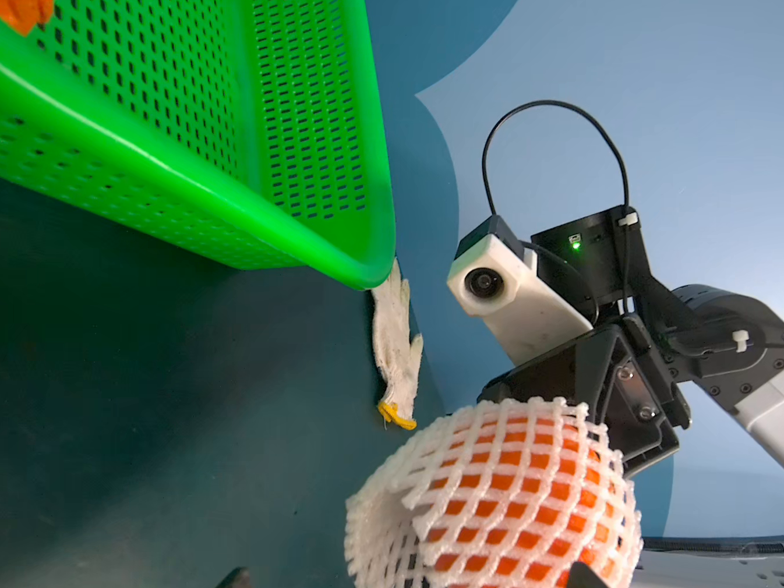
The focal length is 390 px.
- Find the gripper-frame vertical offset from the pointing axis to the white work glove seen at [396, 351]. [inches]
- down by 4.8 inches
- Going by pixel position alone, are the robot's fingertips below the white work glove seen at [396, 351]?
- yes
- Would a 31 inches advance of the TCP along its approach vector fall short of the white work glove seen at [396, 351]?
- no
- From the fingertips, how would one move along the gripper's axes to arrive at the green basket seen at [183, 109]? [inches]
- left by 5.3 inches, up by 3.9 inches and forward by 7.9 inches
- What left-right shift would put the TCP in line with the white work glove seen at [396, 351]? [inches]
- left by 0.7 inches
